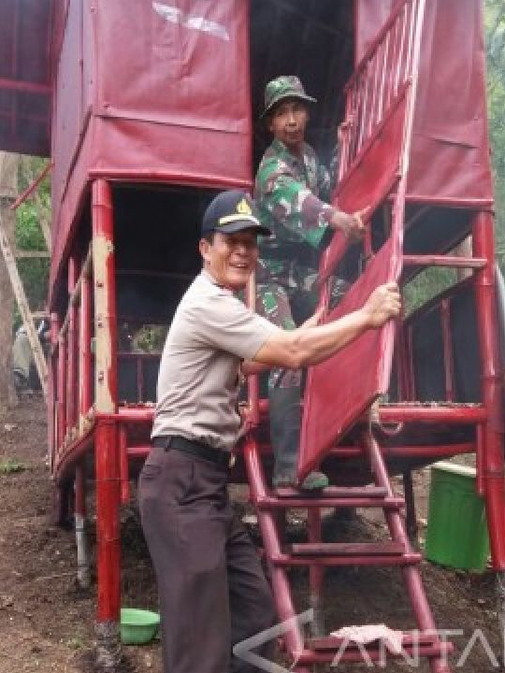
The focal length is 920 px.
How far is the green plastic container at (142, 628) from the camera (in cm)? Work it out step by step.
Edge pixels: (119, 626), (159, 626)
Real size ≈ 21.5 cm
Size in the image = 159 − 119 = 40 px
Depth = focal length × real size / size in the image = 920 × 21.5 / 40 = 494.5 cm
